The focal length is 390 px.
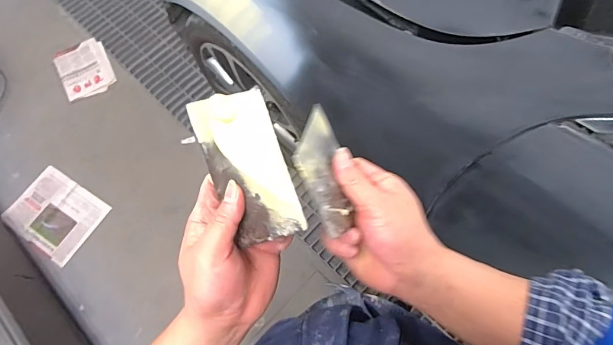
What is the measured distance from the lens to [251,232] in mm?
303

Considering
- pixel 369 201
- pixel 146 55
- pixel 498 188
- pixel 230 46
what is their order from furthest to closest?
pixel 146 55 > pixel 230 46 > pixel 498 188 > pixel 369 201

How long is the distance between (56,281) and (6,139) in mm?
669

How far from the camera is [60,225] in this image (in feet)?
4.941

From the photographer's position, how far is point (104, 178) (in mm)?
1634

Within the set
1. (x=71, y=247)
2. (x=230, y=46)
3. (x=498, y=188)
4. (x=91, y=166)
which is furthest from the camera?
(x=91, y=166)

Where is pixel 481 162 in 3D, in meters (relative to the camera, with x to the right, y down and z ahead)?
(0.278, -0.016, 0.627)

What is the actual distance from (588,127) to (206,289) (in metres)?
0.534

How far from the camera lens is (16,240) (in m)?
1.463

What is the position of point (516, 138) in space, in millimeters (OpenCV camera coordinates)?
(310, -50, 584)

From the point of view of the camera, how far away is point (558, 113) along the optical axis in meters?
0.549

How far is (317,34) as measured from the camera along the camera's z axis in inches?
29.00

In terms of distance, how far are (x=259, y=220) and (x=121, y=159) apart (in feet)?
5.147

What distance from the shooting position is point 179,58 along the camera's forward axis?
1.787 m

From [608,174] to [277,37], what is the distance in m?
0.605

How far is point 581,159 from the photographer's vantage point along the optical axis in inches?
20.79

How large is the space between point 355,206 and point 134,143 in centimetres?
159.0

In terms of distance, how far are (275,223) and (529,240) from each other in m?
0.519

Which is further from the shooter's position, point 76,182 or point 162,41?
point 162,41

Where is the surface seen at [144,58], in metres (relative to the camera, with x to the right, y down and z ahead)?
(-0.751, -0.528, 1.835)

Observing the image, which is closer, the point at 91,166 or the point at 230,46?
the point at 230,46

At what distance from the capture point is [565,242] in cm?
58.2

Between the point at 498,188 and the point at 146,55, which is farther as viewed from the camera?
the point at 146,55
